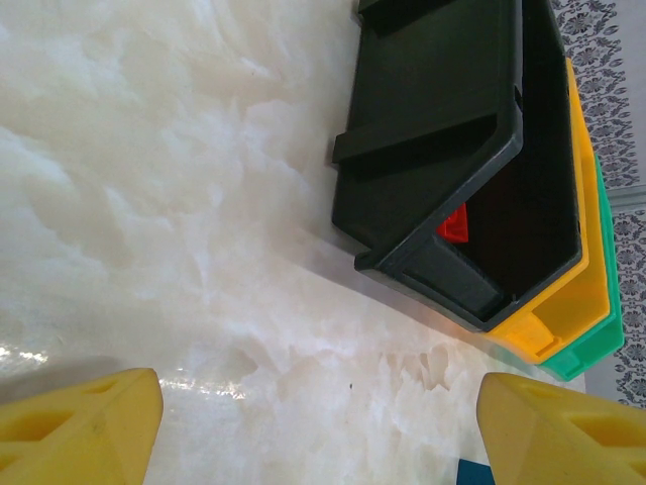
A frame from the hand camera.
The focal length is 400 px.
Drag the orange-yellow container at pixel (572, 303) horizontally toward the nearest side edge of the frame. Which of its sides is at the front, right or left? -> right
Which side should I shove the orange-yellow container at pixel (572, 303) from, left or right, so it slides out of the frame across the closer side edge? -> left
